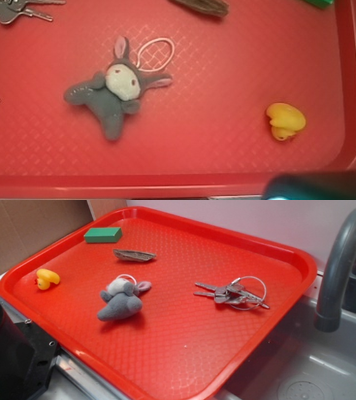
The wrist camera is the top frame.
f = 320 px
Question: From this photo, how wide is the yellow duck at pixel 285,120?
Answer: I'd put it at 2.5 cm.

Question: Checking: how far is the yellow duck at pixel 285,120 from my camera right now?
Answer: The camera is 22.1 cm from the yellow duck at pixel 285,120.

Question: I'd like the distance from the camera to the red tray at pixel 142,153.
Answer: Maybe 22.9 cm.

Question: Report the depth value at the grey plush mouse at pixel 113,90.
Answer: The camera is 21.2 cm from the grey plush mouse at pixel 113,90.

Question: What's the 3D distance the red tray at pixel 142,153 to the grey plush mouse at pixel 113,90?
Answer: They're about 5.1 cm apart.

